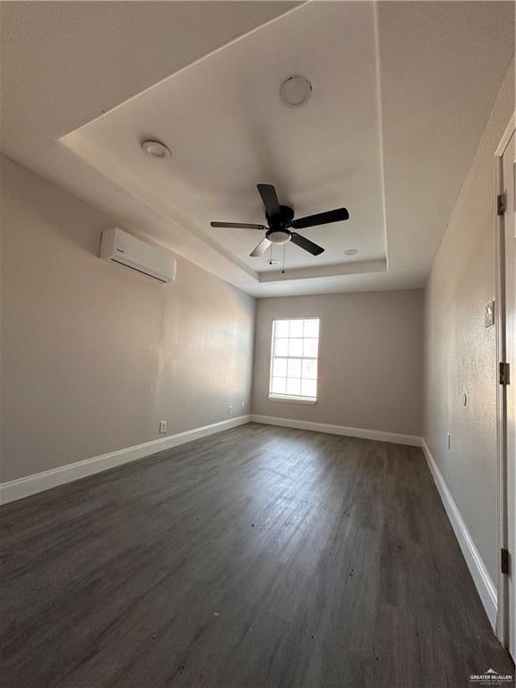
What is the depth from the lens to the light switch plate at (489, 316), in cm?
142.6
